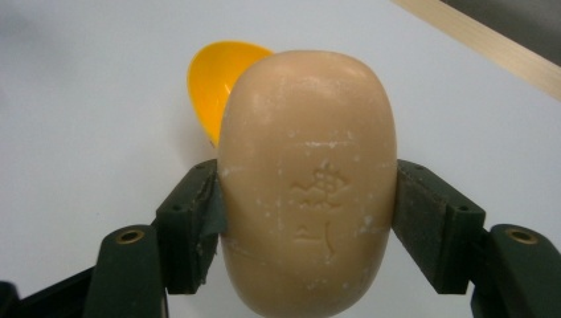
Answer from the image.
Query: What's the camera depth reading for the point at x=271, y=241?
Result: 8.1 centimetres
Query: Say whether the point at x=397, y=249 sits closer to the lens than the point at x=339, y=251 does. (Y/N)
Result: N
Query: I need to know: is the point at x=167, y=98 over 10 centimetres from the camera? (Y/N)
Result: Y
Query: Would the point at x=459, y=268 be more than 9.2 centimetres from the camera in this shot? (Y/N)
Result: N
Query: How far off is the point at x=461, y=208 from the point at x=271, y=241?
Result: 4.9 centimetres
